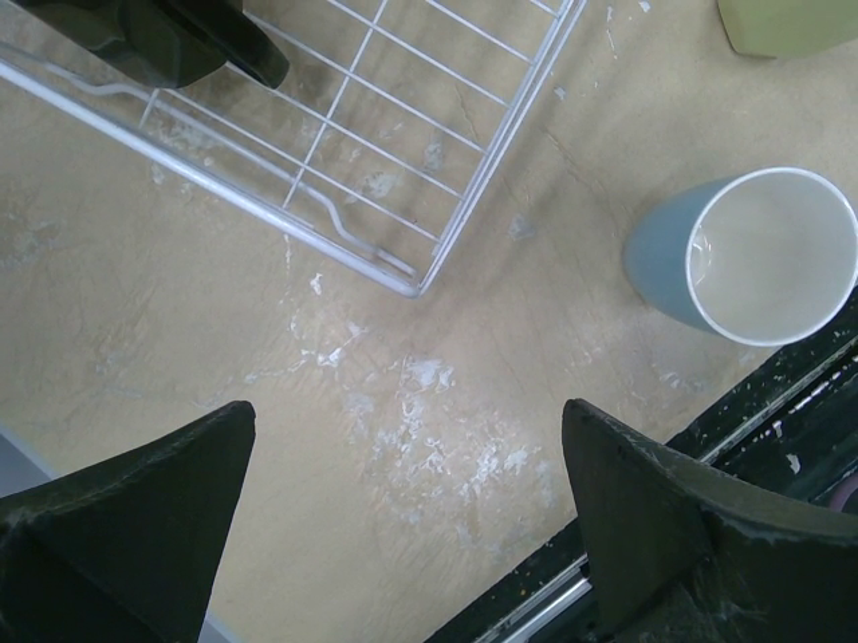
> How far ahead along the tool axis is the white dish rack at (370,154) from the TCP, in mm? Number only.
213
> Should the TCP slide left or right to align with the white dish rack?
left
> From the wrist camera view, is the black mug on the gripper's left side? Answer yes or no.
yes
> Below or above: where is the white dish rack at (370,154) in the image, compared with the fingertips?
above
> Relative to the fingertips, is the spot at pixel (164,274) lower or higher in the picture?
higher
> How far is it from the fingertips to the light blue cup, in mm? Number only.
252
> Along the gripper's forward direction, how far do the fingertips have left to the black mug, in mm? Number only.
156
